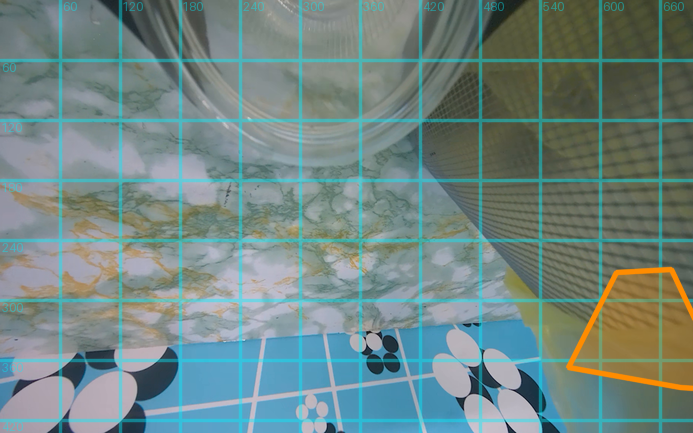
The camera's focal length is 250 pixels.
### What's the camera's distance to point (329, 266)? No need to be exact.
289 mm.

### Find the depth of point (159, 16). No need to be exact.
60 mm.

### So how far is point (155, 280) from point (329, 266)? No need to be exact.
180 mm.

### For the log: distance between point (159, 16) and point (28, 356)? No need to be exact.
415 mm.

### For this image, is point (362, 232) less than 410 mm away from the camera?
Yes.

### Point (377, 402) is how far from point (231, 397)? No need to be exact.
181 mm.

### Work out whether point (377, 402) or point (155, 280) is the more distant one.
Point (377, 402).

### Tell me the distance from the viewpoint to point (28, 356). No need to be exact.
252 mm.

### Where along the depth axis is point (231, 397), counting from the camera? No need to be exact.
282 mm.

